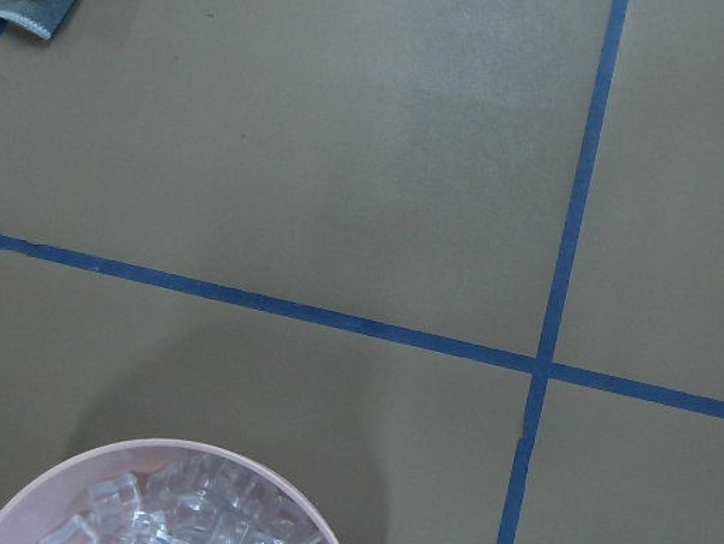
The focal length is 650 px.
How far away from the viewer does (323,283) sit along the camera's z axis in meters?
0.416

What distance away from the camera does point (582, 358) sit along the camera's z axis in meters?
0.399

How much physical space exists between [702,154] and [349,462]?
0.295 m

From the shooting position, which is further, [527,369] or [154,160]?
[154,160]

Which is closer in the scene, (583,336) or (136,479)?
(136,479)

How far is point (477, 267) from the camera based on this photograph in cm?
41.1

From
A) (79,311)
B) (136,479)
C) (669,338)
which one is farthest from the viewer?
(79,311)

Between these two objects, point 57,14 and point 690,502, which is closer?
point 690,502

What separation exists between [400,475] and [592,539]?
121 mm

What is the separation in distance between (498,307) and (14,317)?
31.0cm

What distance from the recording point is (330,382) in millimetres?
407

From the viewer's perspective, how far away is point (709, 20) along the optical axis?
1.389ft

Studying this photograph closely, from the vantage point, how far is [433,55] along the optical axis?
43.2cm

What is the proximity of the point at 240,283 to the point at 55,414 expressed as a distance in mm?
143

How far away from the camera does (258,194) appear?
426 millimetres

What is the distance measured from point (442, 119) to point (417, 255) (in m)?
0.091

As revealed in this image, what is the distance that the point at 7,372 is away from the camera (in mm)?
421

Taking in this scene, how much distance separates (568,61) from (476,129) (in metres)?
0.075

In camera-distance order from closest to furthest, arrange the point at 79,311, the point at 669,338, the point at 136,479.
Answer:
1. the point at 136,479
2. the point at 669,338
3. the point at 79,311

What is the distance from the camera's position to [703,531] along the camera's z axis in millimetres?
381

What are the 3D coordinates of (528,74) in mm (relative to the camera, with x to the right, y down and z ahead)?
(108, -129, 426)

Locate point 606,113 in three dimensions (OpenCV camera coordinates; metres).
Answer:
(0.157, -0.102, 0.419)

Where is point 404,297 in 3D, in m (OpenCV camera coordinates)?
(0.027, 0.016, 0.411)
